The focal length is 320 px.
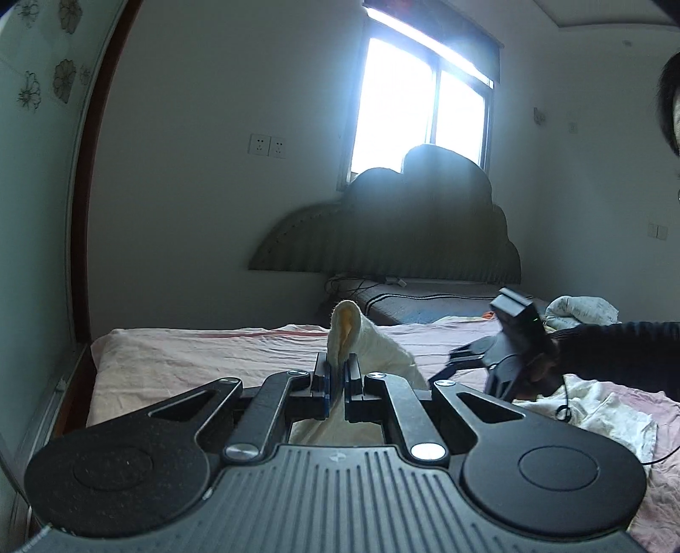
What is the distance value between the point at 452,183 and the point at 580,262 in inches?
42.95

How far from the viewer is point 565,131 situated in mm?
1654

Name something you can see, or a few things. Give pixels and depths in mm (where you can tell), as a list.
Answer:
- bright window (421, 106)
- dark headboard (383, 238): 1553 mm
- pants (357, 336)

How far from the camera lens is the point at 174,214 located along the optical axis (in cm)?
112.9

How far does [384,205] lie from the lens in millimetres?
1513

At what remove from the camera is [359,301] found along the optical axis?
3.990 feet

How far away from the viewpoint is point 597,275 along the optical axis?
158.5cm

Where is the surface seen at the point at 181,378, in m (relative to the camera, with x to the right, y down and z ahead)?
(-0.197, 0.116, 0.358)

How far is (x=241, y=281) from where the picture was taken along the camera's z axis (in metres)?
1.318

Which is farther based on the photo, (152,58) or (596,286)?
(596,286)

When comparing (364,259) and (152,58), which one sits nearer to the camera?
(152,58)

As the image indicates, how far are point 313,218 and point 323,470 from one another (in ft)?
4.466

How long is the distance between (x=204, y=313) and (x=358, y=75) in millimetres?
1343

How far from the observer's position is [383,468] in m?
0.057

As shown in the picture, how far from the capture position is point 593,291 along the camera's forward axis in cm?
161.2

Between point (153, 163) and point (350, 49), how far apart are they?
1.080 metres

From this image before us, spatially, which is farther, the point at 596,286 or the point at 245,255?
the point at 596,286

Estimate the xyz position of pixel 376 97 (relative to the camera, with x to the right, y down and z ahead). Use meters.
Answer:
(0.204, -0.976, 1.423)
